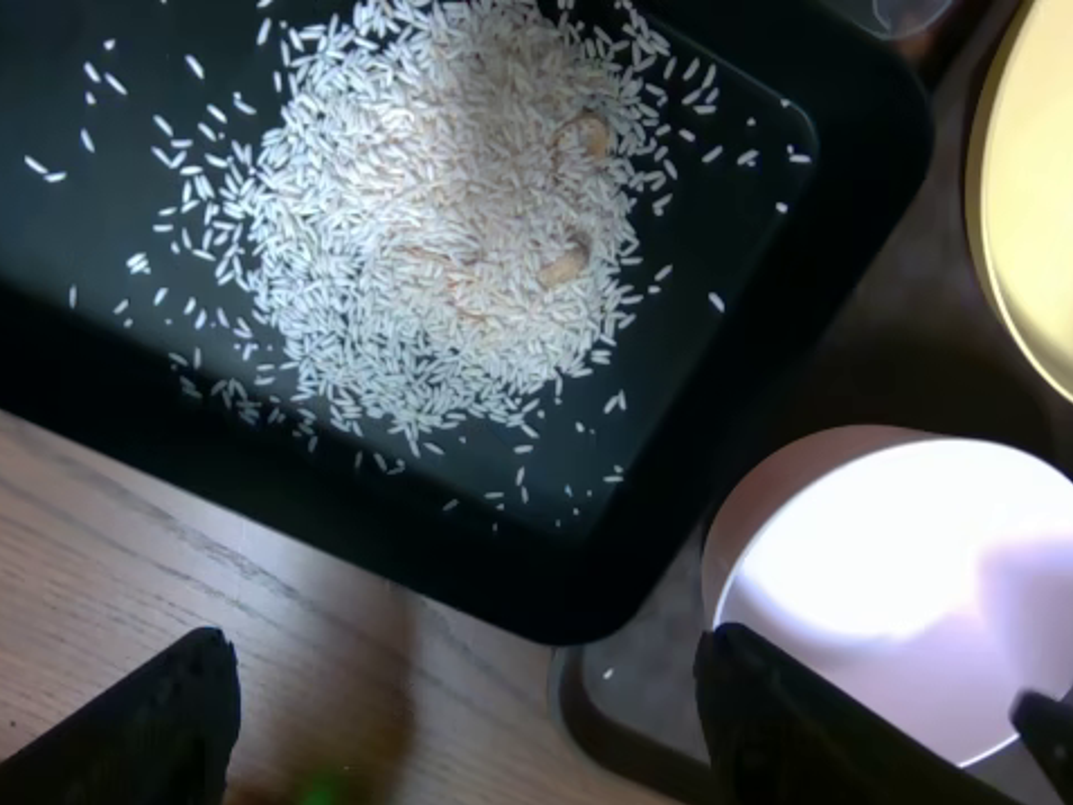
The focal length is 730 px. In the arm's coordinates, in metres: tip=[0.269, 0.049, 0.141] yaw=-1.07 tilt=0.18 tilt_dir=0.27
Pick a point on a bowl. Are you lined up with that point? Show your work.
Bowl: pixel (909, 554)
Where the gripper would land: (441, 380)
Error right in the picture: about 0.164 m
Error up in the picture: about -0.061 m
Picture right, in the arm's axes = (cos(yaw), sin(yaw)) = (cos(-1.07), sin(-1.07)) = (0.480, -0.877)
Picture up, in the arm's axes = (-sin(yaw), cos(yaw)) = (0.877, 0.480)
Move = error right * picture right + error up * picture up = 0.164 * (0.480, -0.877) + (-0.061) * (0.877, 0.480) = (0.025, -0.173) m
Goal = tip + move = (0.269, 0.049) + (0.025, -0.173) = (0.294, -0.124) m
Length of the move = sqrt(0.025^2 + (-0.173)^2) = 0.175 m
Lined up (within 0.02 m)? 0.175 >= 0.02, so no
